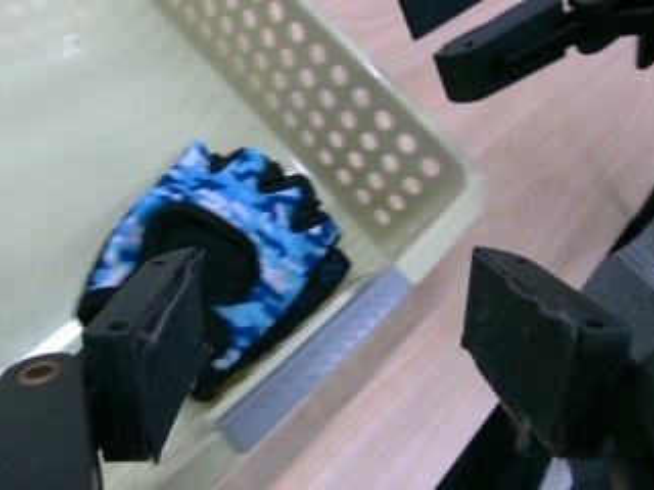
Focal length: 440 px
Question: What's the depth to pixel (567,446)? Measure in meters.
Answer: 0.072

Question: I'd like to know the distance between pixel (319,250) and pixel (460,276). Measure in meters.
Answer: 0.099

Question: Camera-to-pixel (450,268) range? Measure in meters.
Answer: 0.270

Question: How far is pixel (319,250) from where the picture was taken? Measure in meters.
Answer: 0.220

